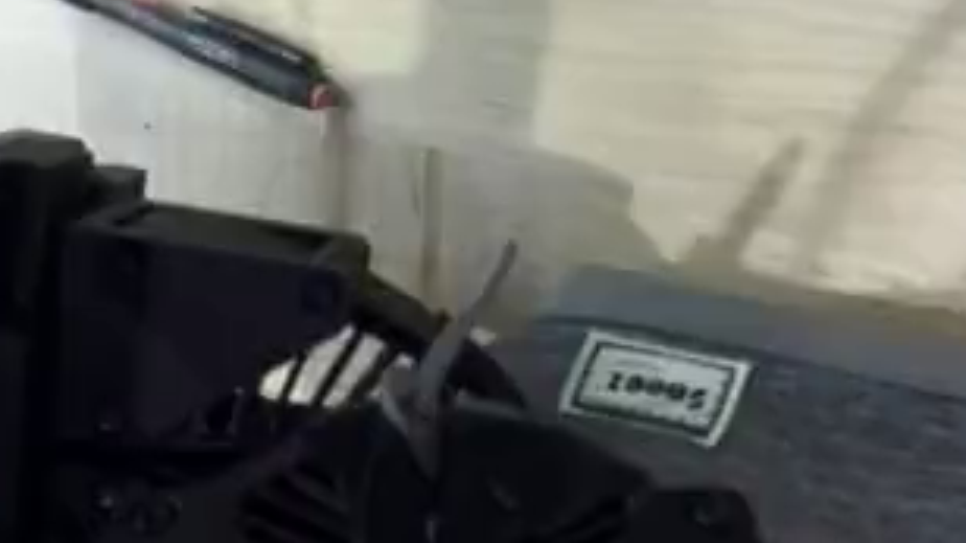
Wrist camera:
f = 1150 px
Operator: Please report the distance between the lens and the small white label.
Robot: 23.7 centimetres
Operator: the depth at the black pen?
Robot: 33.9 centimetres
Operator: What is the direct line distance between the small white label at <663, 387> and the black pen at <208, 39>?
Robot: 18.1 centimetres
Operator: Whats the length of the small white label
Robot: 3.4 centimetres
